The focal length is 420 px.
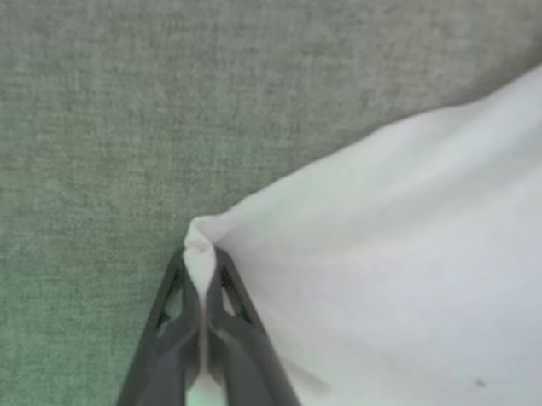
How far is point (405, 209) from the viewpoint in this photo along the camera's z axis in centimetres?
9.9

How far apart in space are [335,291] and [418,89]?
0.048 m

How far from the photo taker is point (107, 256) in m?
0.088

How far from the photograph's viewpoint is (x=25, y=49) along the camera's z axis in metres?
0.077

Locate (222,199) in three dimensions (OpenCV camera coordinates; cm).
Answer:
(-1.1, -0.1, 9.2)

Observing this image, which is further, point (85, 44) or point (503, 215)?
point (503, 215)

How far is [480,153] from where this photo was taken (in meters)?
0.099

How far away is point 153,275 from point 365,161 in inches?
2.12

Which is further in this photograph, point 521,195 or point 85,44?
point 521,195

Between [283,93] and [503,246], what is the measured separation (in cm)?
6.0

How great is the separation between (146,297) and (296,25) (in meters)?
0.067

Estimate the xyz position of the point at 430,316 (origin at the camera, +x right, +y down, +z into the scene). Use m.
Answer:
(0.036, 0.026, 0.102)

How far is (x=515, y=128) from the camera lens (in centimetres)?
9.8

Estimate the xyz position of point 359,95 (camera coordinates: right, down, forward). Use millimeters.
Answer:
(19, -23, 94)

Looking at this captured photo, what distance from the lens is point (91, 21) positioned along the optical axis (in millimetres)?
78

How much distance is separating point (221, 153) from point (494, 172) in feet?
0.197

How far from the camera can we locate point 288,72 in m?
0.089

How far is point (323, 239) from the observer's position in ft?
0.321

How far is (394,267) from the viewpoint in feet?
0.326

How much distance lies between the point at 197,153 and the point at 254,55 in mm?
24
